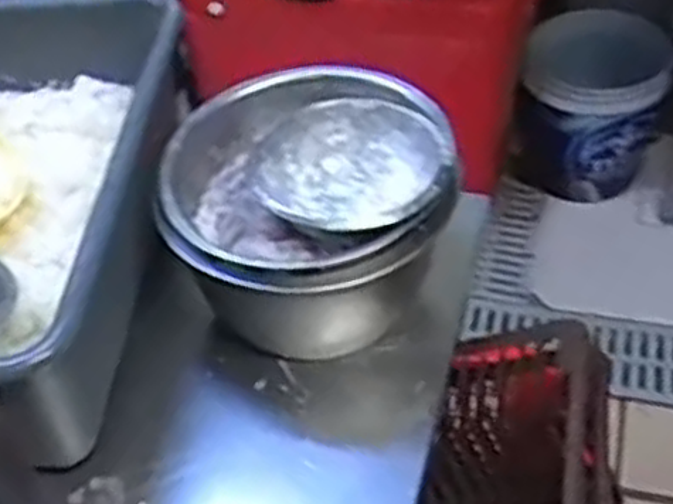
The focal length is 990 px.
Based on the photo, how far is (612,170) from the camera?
83.86 inches

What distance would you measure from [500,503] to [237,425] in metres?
0.279

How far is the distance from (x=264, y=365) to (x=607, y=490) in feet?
1.100

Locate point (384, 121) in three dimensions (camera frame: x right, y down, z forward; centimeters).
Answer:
(4.1, -11.6, 89.7)

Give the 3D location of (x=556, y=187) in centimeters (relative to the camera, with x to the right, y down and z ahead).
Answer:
(46.9, -13.7, 219.7)

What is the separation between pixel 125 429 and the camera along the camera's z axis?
84.6 cm

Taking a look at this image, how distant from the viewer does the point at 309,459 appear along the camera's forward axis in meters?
0.840

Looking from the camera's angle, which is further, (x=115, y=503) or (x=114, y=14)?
(x=114, y=14)

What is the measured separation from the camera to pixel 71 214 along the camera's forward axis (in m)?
0.999

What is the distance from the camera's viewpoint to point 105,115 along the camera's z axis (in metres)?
1.046

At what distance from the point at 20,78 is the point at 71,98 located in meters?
0.066

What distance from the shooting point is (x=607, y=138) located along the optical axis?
6.716 feet

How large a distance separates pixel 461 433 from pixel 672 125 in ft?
4.078

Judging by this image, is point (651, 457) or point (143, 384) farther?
point (651, 457)

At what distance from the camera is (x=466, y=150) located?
2167mm

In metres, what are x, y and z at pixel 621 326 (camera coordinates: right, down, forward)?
(0.548, 0.147, 1.968)

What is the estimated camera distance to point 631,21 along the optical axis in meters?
1.956

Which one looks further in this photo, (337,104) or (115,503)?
(337,104)

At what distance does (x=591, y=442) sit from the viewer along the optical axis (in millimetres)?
945

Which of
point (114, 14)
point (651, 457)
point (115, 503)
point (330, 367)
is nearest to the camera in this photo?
point (115, 503)

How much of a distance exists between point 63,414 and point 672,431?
50.67 inches

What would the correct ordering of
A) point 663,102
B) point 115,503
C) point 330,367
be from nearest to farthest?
point 115,503
point 330,367
point 663,102

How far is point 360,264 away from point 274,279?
71 mm
